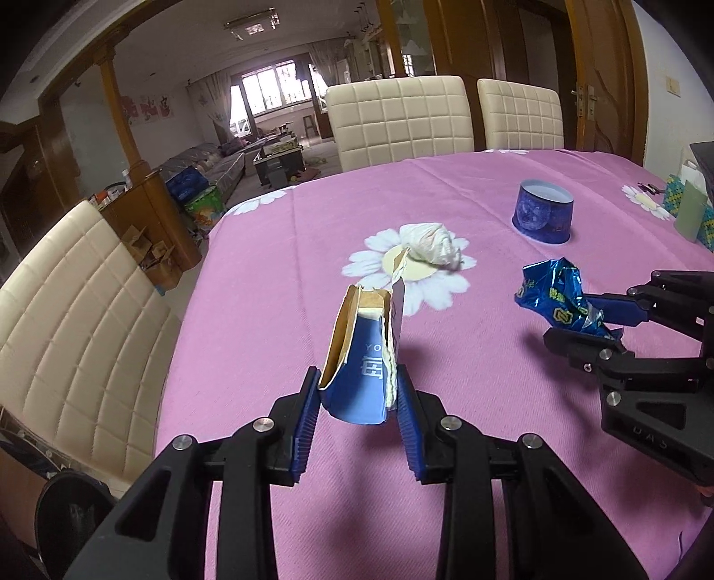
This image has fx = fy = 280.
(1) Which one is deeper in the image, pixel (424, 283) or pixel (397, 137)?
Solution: pixel (397, 137)
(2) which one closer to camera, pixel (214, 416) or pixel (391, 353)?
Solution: pixel (391, 353)
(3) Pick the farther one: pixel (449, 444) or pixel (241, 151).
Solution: pixel (241, 151)
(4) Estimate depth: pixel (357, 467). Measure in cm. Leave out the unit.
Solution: 14.2
